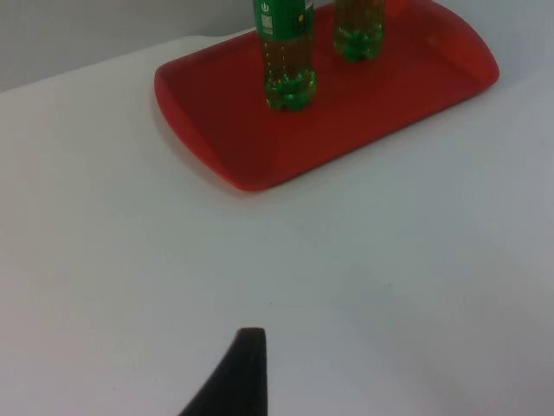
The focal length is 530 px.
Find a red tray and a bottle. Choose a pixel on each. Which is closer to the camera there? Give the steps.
Red tray: pixel (434, 64), depth ≈ 65.8 cm
Bottle: pixel (283, 21), depth ≈ 52.3 cm
Comparison: 52.3 < 65.8
Answer: bottle
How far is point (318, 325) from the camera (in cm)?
44.1
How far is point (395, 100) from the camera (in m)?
0.617
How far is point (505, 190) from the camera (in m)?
0.525
